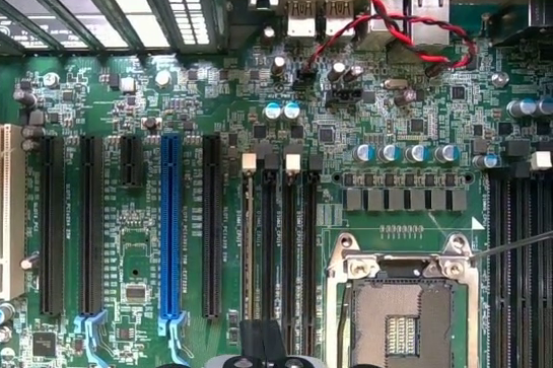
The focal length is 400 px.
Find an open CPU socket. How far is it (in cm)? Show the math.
Location: (401, 316)
Endpoints: (326, 316), (478, 317)
Size in the image = √((478 - 326)² + (317 - 316)²) = 152 px
True size ≈ 7.7 cm
Distance from the camera = focal length · true size / size in the image = 400 · 7.7 / 152 = 20.3 cm
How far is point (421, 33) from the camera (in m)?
0.172
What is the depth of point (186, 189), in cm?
20.4
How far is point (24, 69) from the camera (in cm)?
20.7
